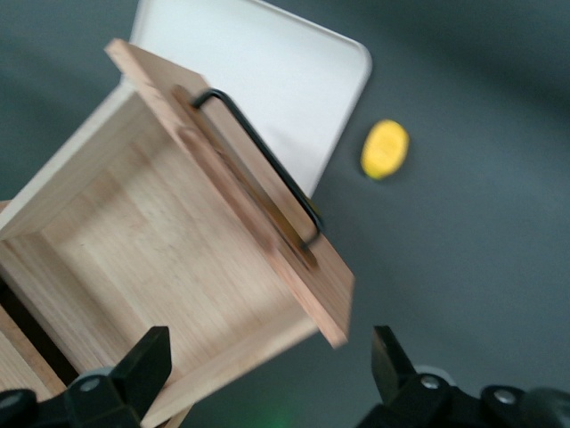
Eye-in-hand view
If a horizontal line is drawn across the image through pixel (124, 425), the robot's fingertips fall above it.
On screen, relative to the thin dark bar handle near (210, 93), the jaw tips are lower.
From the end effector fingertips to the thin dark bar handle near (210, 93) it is 0.199 metres.
